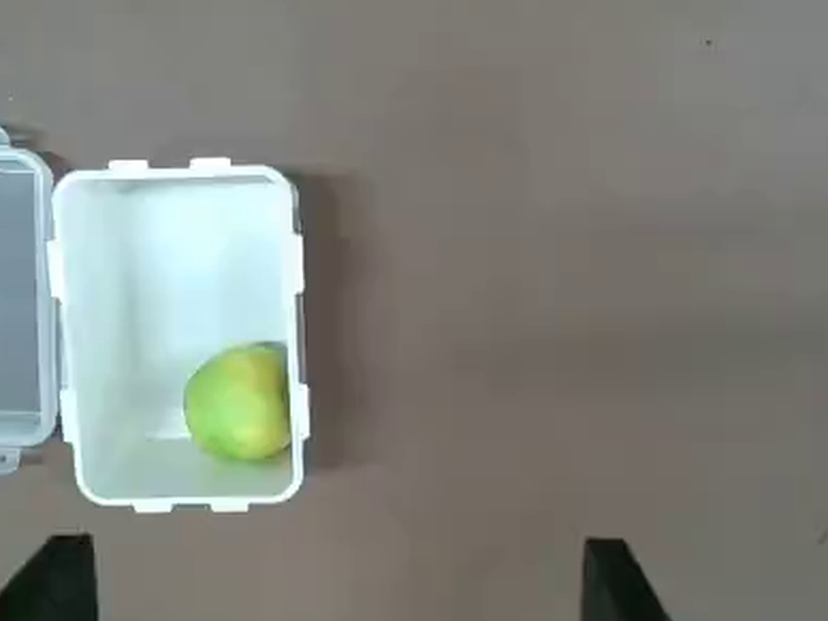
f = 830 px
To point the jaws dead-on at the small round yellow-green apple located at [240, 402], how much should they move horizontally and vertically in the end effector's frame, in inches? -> Left 3.9 in, down 3.3 in.
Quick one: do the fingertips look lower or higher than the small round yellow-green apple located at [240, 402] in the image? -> Lower.
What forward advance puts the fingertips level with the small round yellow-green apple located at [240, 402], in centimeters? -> Approximately 40.2 cm.
